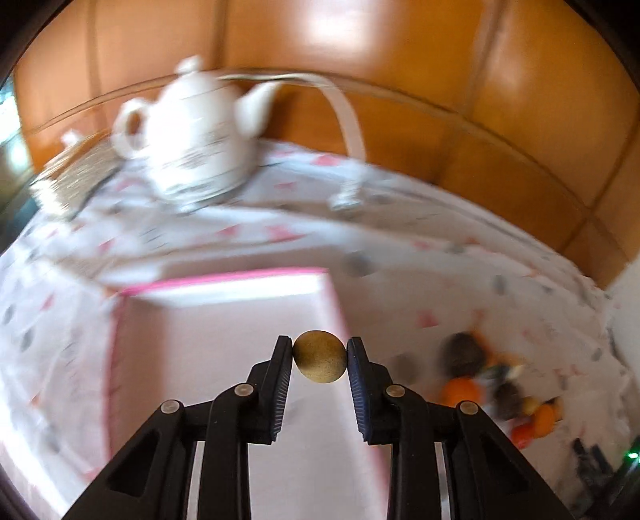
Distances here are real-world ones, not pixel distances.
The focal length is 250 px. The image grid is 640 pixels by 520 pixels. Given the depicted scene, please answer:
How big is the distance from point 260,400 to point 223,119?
0.922ft

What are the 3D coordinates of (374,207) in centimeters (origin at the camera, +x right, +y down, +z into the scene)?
(7.9, -9.9, 32.7)

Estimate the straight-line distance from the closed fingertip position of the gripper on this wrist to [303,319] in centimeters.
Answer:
7.9

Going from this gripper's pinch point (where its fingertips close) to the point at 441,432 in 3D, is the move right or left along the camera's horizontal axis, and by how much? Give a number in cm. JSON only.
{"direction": "right", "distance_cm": 3.7}

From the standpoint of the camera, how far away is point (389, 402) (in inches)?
2.67

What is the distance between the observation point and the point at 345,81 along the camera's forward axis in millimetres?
264

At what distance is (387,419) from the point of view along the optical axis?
63mm

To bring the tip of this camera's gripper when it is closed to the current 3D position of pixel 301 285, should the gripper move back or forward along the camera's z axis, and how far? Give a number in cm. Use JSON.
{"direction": "forward", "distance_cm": 8.2}

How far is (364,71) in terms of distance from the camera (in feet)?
0.798

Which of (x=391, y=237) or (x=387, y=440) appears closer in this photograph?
(x=387, y=440)

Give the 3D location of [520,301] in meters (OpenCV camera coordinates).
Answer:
(0.304, 0.035, 0.276)

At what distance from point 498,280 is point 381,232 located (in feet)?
0.643

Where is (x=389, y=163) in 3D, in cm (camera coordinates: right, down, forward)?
(11.3, -18.3, 35.1)

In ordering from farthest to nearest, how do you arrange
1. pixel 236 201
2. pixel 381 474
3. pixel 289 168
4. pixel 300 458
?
pixel 289 168 → pixel 236 201 → pixel 300 458 → pixel 381 474

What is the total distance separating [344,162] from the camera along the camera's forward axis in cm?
34.3

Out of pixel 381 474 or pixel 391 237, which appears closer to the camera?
pixel 381 474

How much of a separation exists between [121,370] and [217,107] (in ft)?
0.920

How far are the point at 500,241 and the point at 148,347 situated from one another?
0.494 m

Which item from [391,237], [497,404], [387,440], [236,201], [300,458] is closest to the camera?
[387,440]

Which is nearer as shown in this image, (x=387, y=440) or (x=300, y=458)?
(x=387, y=440)

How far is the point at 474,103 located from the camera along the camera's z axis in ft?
0.762

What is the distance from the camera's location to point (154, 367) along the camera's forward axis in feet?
0.526

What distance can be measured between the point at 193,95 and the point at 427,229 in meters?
0.345

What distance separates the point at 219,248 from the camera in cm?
23.9

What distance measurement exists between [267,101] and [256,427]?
1.055 feet

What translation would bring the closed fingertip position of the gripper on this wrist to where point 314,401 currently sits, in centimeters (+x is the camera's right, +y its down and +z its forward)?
(-0.2, 5.8, 3.8)

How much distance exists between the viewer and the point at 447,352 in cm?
19.2
